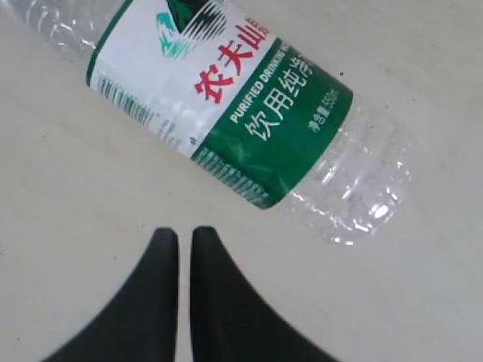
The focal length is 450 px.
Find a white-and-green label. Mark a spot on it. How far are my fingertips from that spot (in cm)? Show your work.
Where the fingertips would meet: pixel (184, 260), depth ≈ 12.0 cm
White-and-green label: pixel (182, 61), depth ≈ 15.8 cm
Forward = object depth - fingertip depth = 15.8 - 12.0 = 3.8 cm
Right of the fingertips ≈ -0.1 cm
Down from the fingertips ≈ -5.9 cm
Total distance = √(forward² + right² + down²) = √(3.8² + (-0.1)² + (-5.9)²) = 7.0 cm
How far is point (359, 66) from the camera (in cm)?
21.7
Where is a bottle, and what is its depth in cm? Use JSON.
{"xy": [229, 94], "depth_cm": 15.8}
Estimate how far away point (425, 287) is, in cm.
22.0
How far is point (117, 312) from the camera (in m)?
0.077
